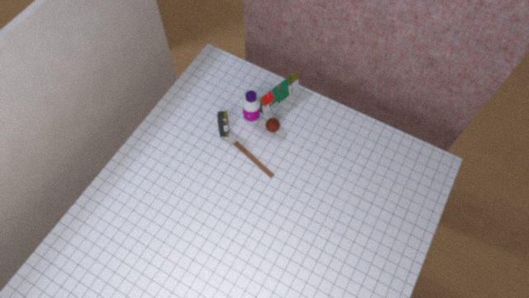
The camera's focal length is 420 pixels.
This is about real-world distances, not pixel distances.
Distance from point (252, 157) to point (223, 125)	4 in
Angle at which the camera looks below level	61 degrees
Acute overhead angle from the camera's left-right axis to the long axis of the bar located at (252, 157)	45 degrees
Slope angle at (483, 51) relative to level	90 degrees
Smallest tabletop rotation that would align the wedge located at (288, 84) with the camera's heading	46 degrees
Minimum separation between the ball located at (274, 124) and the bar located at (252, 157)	3 in
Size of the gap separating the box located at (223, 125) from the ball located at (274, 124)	4 in
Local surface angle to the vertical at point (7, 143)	0 degrees
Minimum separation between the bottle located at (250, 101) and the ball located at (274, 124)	1 in
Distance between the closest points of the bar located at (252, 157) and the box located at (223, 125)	1 in
